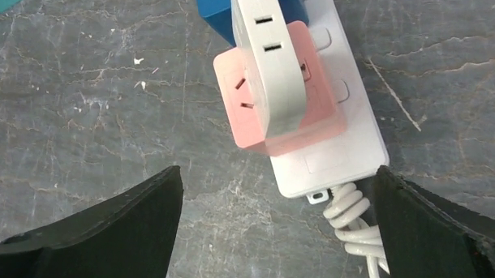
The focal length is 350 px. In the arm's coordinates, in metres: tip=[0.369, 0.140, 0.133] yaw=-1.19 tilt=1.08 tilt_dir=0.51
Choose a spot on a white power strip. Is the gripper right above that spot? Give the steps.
White power strip: at (346, 158)
Going straight down, the gripper lands at: (311, 181)
Gap right in the picture ~ 0.023 m
Gap up in the picture ~ 0.015 m
Picture right, in the arm's axes = (cos(yaw), sin(yaw)) = (cos(-1.19), sin(-1.19)) = (0.372, -0.928)
Picture up, in the arm's axes = (-sin(yaw), cos(yaw)) = (0.928, 0.372)
Move = gap right * picture right + gap up * picture up = 0.023 * (0.372, -0.928) + 0.015 * (0.928, 0.372) = (0.022, -0.016) m
Target = tip + move = (0.369, 0.140) + (0.022, -0.016) = (0.391, 0.124) m
Length of the move = sqrt(0.022**2 + (-0.016)**2) = 0.027 m
Lined up (within 0.02 m)? 0.027 >= 0.02, so no
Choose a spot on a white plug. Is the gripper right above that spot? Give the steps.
White plug: at (273, 75)
Going straight down, the gripper lands at: (311, 181)
Gap right in the picture ~ 0.003 m
Gap up in the picture ~ 0.037 m
Picture right, in the arm's axes = (cos(yaw), sin(yaw)) = (cos(-1.19), sin(-1.19)) = (0.372, -0.928)
Picture up, in the arm's axes = (-sin(yaw), cos(yaw)) = (0.928, 0.372)
Move = gap right * picture right + gap up * picture up = 0.003 * (0.372, -0.928) + 0.037 * (0.928, 0.372) = (0.035, 0.011) m
Target = tip + move = (0.369, 0.140) + (0.035, 0.011) = (0.404, 0.151) m
Length of the move = sqrt(0.035**2 + 0.011**2) = 0.037 m
Lined up (within 0.02 m)? 0.037 >= 0.02, so no
